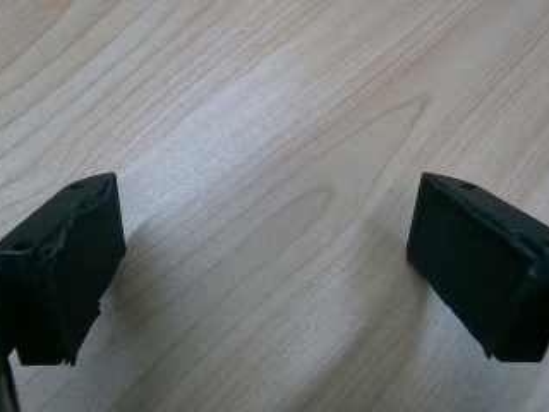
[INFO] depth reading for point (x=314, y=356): 0.092 m.
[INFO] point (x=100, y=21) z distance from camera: 0.132 m.
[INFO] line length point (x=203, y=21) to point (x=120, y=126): 0.053 m.
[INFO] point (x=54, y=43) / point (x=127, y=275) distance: 0.091 m.
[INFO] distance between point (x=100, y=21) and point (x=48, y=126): 0.048 m.
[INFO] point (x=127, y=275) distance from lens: 0.096 m.
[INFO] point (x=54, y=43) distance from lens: 0.126 m.
